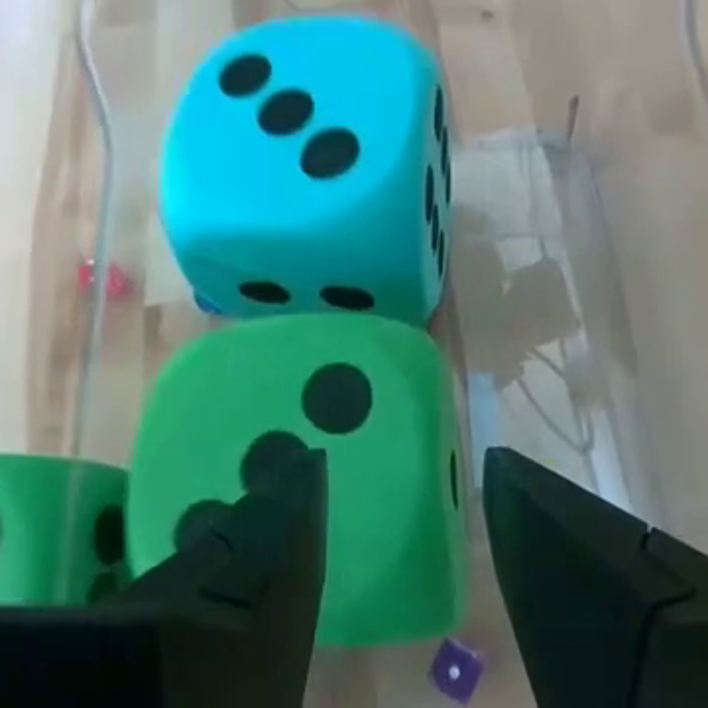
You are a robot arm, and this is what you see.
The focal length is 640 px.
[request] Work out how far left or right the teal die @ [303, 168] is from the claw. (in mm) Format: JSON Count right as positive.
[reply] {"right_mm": -24}
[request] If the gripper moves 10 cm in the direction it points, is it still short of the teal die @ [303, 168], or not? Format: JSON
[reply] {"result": false}
